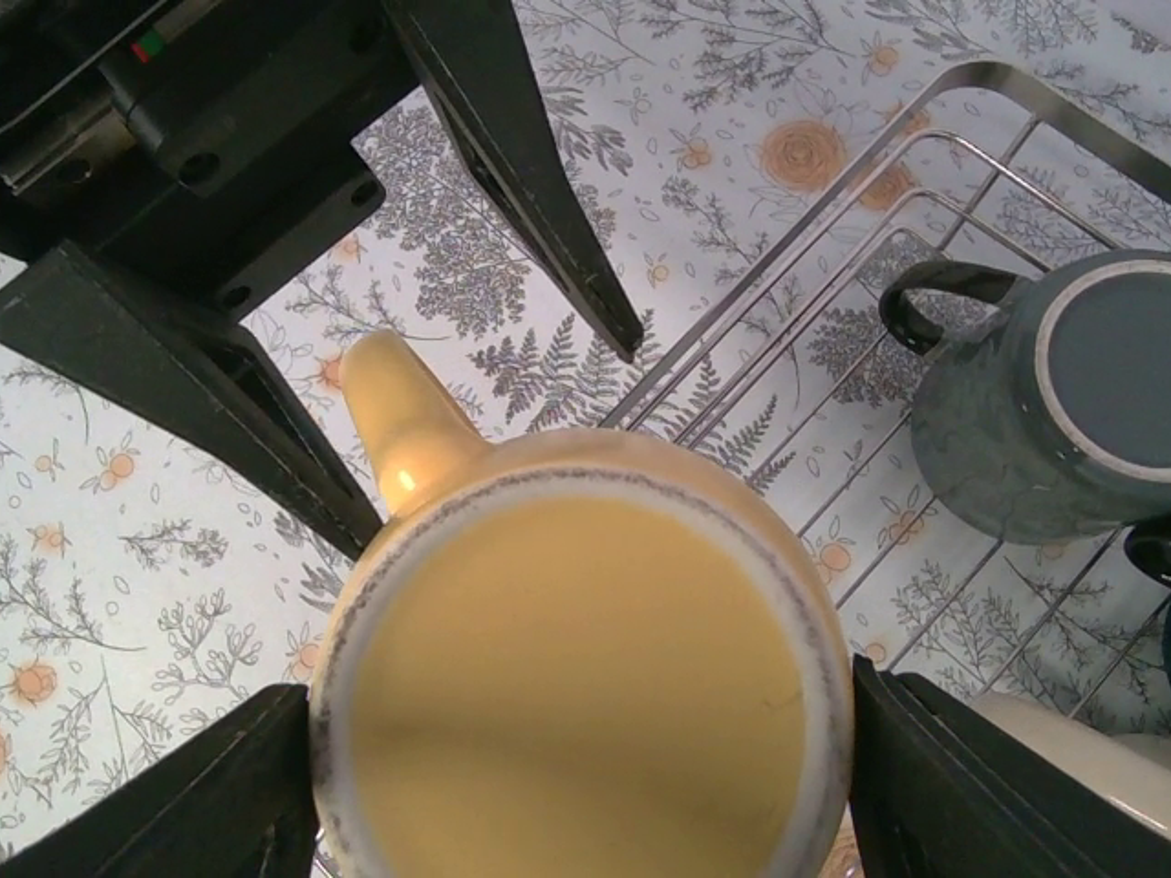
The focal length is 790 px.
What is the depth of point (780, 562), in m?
0.08
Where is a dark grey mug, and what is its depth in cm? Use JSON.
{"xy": [1102, 412], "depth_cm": 23.5}
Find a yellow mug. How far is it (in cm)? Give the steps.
Location: (584, 675)
Edges: (337, 605), (829, 605)
Size in pixels = 829 - 337 = 492 px
Actual size ≈ 5.2 cm
Depth = focal length · actual size / size in pixels = 790 · 5.2 / 492 = 8.3 cm
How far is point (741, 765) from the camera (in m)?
0.08
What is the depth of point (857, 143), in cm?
38.8
